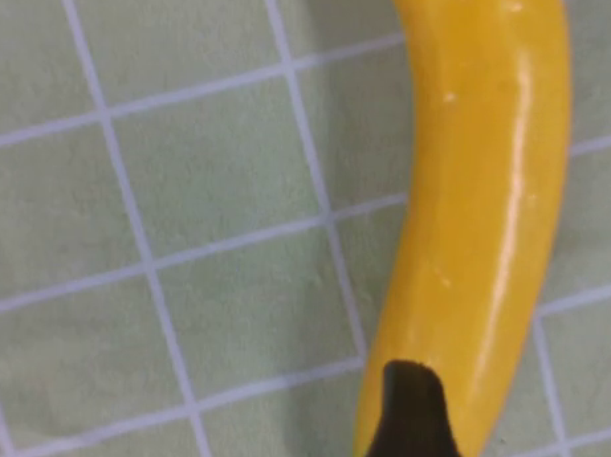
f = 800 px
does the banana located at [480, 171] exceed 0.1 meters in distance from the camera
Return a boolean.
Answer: True
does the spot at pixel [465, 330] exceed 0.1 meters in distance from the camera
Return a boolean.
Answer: True
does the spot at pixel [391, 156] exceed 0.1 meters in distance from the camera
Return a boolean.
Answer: True
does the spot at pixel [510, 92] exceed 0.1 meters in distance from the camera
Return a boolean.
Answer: True
